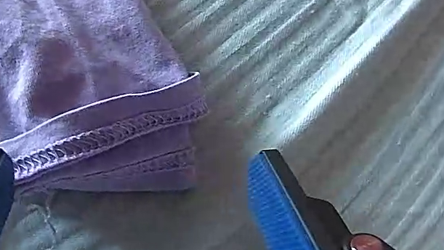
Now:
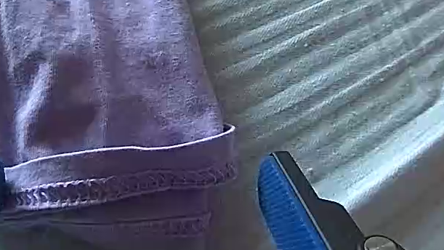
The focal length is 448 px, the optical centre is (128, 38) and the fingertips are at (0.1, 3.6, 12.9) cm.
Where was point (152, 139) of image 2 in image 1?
[134, 92]
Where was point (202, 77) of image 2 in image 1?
[161, 39]
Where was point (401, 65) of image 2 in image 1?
out of view
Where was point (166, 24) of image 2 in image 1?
[120, 2]
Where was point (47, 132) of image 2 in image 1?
[46, 101]
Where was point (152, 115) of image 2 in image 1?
[128, 75]
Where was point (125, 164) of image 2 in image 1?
[117, 113]
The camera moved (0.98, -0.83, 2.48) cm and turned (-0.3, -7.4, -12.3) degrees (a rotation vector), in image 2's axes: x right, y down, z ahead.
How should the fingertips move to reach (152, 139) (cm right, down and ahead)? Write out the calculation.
Same point in image 1: (134, 92)
Lens distortion: small
With the camera's turn undone = (134, 92) rotated by (0.3, 7.4, 12.3) degrees = (180, 96)
Parallax in y = 96 - 139 = -43 px
Pixels from centre = 96 - 38 = 58 px
Depth = (focal length · move down - pixels from centre · move ahead) / parallax = (448 · (-0.83) - 58 · 2.48) / (-43) = (-371.84 - 143.84) / (-43) = -515.68 / (-43) = 12.0 cm
Right of the camera = (x - centre x) · depth / focal length = (152 - 128) · 12.0 / 448 = 0.6 cm
Down from the camera = (y - centre y) · depth / focal length = (139 - 38) · 12.0 / 448 = 2.7 cm
Offset = (right, down, depth) - fingertips = (0.6, 2.7, 12.0) - (0.1, 3.6, 12.9) = (0.5, -0.9, -0.9) cm
Is that point where the fingertips would close? maybe
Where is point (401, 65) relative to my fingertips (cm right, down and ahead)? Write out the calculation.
Same point in image 1: out of view, so can't triangulate
Depth by eye ≈ 14.9 cm
Right of the camera ≈ 10.5 cm
Down from the camera ≈ 1.0 cm
Offset = (right, down, depth) - fingertips = (10.5, 1.0, 14.9) - (0.1, 3.6, 12.9) = (10.4, -2.6, 2.0) cm
Is that point where the fingertips would close? no
